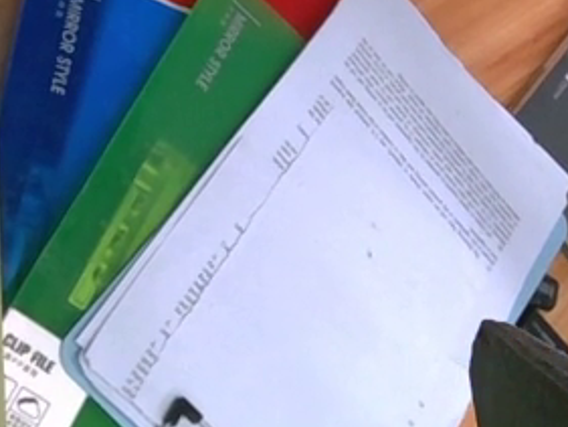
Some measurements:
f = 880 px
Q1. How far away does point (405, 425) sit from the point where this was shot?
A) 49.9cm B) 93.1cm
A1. A

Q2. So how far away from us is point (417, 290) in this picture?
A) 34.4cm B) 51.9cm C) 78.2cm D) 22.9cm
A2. B

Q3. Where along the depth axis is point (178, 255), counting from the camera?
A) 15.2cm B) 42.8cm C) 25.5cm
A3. B

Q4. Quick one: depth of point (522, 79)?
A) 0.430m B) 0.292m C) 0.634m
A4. C

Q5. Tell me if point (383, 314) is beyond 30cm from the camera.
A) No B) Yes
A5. B

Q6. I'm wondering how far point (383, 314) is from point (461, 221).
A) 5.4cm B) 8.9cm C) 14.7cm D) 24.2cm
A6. B

